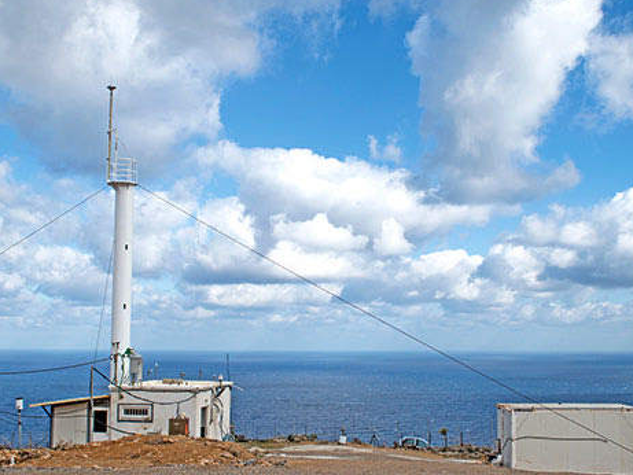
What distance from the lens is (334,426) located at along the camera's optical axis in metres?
69.3

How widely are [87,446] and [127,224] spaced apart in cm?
1230

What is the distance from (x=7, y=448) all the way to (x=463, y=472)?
13.6 m

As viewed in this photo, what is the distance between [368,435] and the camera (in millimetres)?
59920

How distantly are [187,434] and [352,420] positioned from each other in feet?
167

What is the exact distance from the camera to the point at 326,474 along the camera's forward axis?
59.0ft

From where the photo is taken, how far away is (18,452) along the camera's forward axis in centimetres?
2011

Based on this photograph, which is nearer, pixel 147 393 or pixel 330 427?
pixel 147 393

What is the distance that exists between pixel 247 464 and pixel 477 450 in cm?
1835

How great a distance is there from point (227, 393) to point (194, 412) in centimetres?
433

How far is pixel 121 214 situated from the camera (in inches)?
1258

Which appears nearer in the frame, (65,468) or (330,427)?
(65,468)

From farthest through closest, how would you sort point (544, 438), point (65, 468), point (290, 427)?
point (290, 427) → point (544, 438) → point (65, 468)

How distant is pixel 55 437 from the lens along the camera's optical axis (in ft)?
89.1

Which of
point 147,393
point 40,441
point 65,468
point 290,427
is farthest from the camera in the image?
point 290,427

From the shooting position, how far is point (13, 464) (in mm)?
18979

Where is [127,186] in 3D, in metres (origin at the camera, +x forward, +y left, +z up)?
(32.11, 8.66, 2.33)

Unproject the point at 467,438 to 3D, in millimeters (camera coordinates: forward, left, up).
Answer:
(61469, -13379, -17847)

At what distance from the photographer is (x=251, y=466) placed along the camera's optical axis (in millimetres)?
19241

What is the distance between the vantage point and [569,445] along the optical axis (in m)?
21.0

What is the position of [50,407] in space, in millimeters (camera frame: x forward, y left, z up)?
(27321, 10376, -6629)

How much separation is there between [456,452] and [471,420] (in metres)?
48.4

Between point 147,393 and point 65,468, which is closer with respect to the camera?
point 65,468
